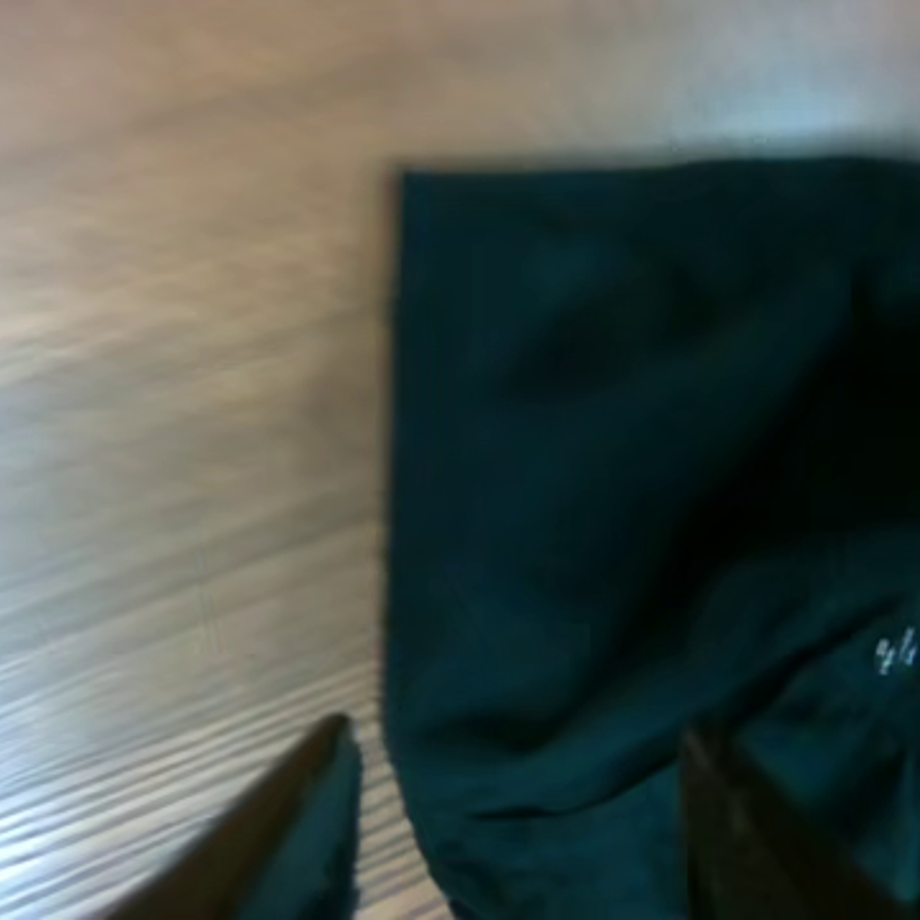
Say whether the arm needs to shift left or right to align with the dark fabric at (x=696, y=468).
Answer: right
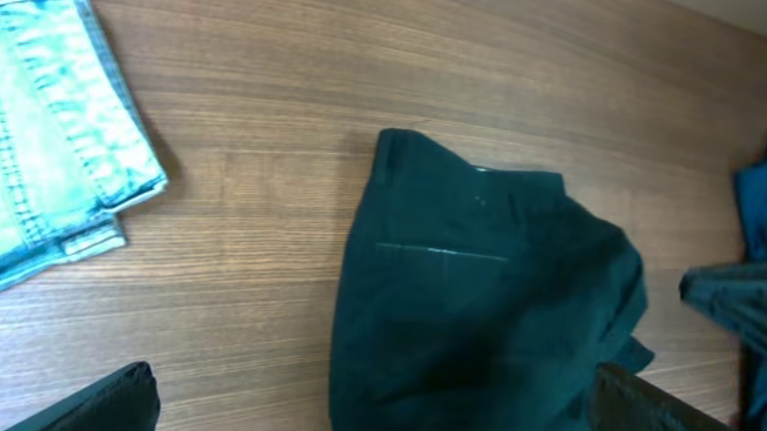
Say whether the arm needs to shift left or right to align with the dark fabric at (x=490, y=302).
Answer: right
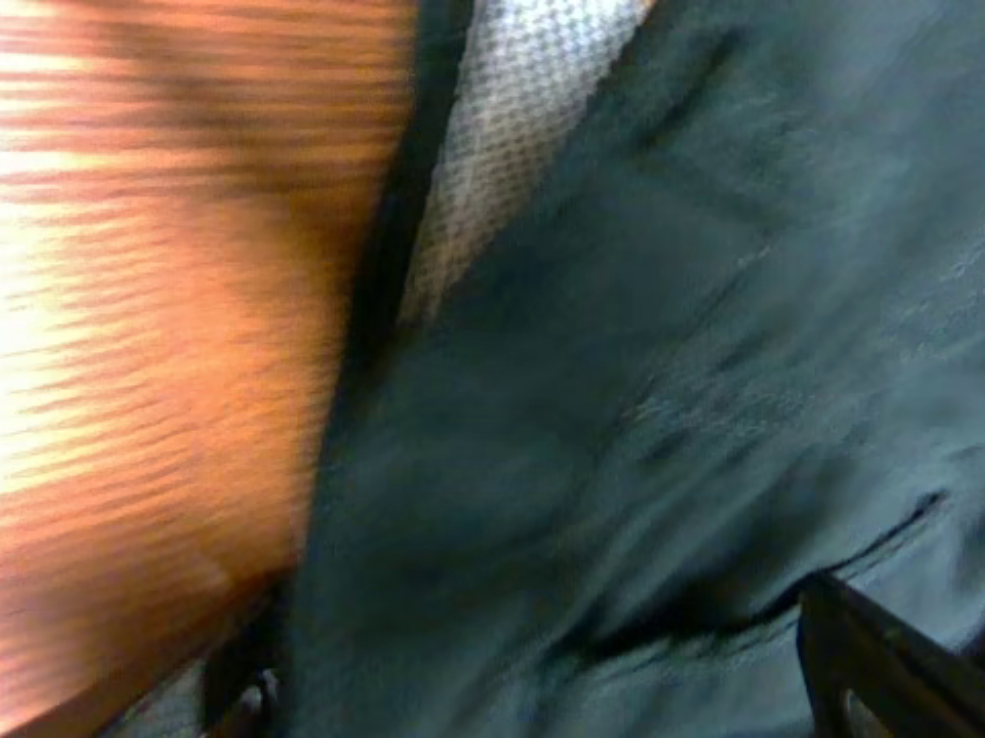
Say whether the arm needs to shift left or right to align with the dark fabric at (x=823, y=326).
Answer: right
